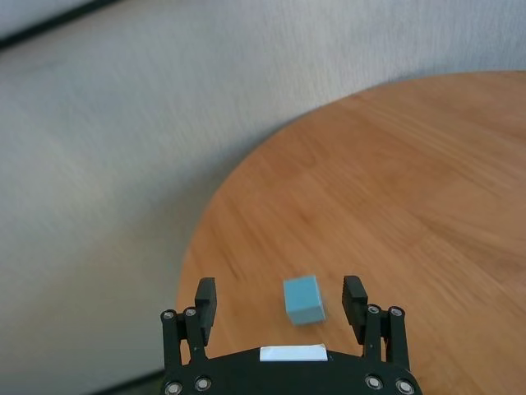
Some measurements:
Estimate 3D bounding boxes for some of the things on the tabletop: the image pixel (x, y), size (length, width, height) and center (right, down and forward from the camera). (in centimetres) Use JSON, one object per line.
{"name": "light blue cube", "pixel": [303, 304], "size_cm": [3.1, 3.1, 3.1], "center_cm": [3.9, 9.6, 29.3]}

